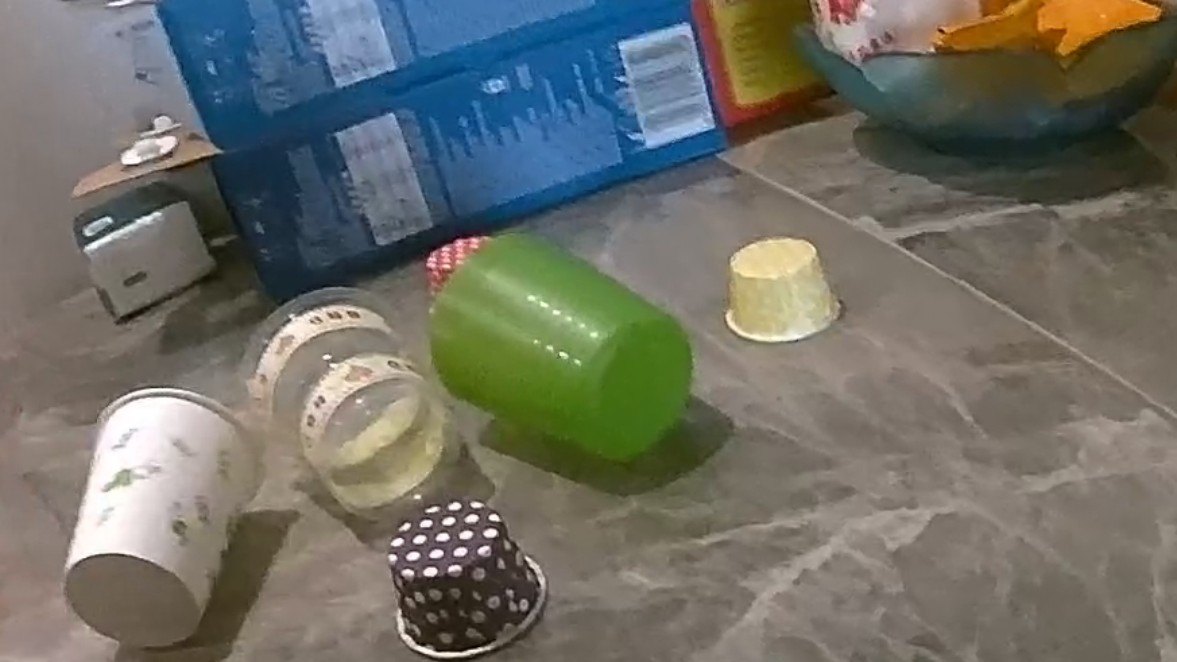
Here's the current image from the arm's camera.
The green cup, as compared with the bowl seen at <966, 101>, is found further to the left in the image.
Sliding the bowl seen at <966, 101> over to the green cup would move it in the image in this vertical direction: down.
